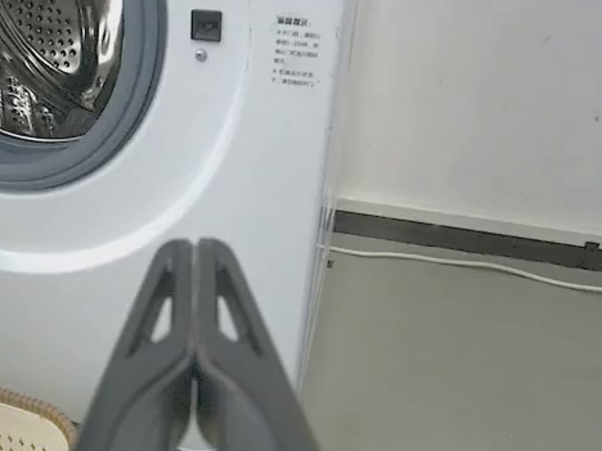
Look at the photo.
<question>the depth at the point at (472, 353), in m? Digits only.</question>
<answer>0.914</answer>
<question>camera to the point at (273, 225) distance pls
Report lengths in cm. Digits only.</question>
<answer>50.2</answer>
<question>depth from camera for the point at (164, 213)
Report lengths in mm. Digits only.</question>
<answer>528</answer>
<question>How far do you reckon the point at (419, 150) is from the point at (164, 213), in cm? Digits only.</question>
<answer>59.5</answer>
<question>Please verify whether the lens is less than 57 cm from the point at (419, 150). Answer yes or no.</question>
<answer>No.</answer>
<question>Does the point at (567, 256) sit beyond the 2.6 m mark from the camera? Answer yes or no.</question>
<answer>No.</answer>
